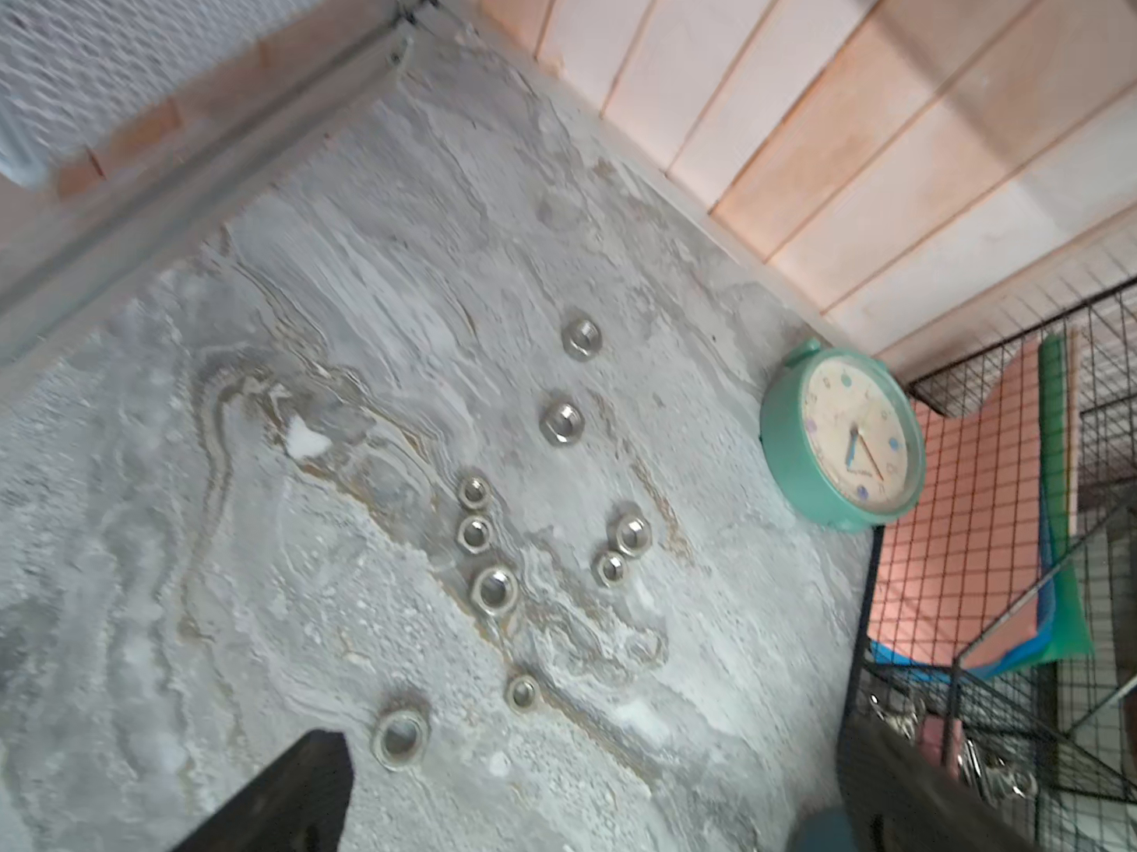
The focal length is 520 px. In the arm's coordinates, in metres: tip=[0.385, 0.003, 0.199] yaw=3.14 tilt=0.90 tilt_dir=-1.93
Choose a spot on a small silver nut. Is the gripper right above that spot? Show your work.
Small silver nut: at (399, 741)
Where the gripper would land: (442, 687)
Offset right in the picture ≈ -0.018 m
Offset up in the picture ≈ -0.021 m
Picture right, in the arm's axes = (cos(yaw), sin(yaw)) = (cos(3.14), sin(3.14)) = (-1.000, 0.002)
Picture up, in the arm's axes = (-sin(yaw), cos(yaw)) = (-0.002, -1.000)
Move = offset right · picture right + offset up · picture up = -0.018 · (-1.000, 0.002) + (-0.021) · (-0.002, -1.000) = (0.018, 0.021) m
New position = tip + move = (0.385, 0.003) + (0.018, 0.021) = (0.403, 0.024) m
Distance to move = √(0.018² + 0.021²) = 0.028 m
Lined up (within 0.02 m)? 0.028 ≥ 0.02, so no
